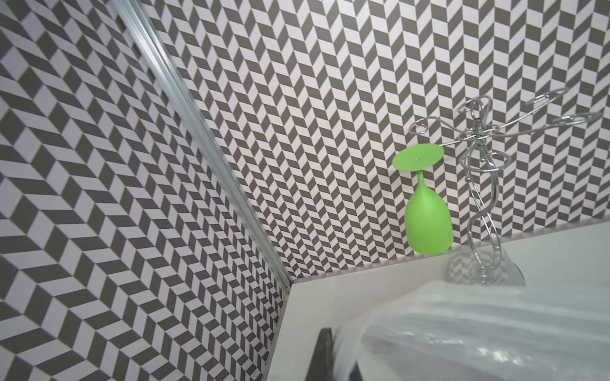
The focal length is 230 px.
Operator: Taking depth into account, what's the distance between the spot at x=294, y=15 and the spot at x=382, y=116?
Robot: The straight-line distance between the spot at x=294, y=15 and the spot at x=382, y=116 is 228 millimetres.
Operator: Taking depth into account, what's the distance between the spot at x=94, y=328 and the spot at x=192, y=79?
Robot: The straight-line distance between the spot at x=94, y=328 and the spot at x=192, y=79 is 396 millimetres.
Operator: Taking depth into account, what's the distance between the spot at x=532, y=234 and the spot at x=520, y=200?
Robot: The straight-line distance between the spot at x=532, y=234 and the spot at x=520, y=200 is 96 millimetres.
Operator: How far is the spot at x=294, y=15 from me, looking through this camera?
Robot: The spot at x=294, y=15 is at a depth of 388 millimetres.
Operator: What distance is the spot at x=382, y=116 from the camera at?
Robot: The spot at x=382, y=116 sits 452 millimetres from the camera.
